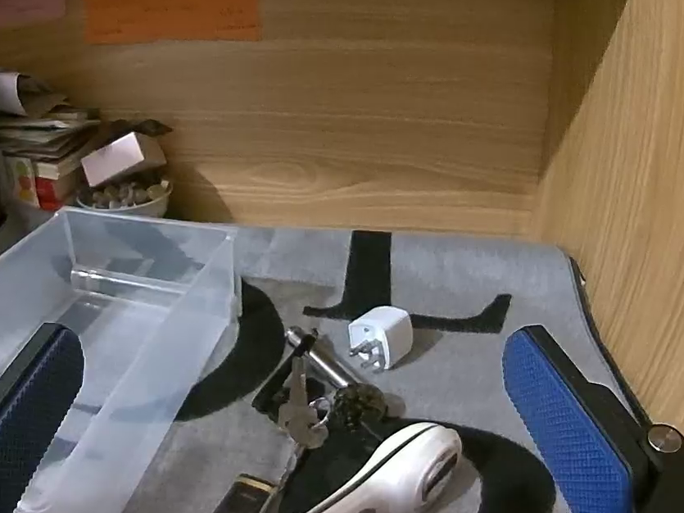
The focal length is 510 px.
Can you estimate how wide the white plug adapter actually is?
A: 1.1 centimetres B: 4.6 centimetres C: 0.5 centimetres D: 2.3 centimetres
B: 4.6 centimetres
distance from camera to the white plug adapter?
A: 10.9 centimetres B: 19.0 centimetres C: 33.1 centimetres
C: 33.1 centimetres
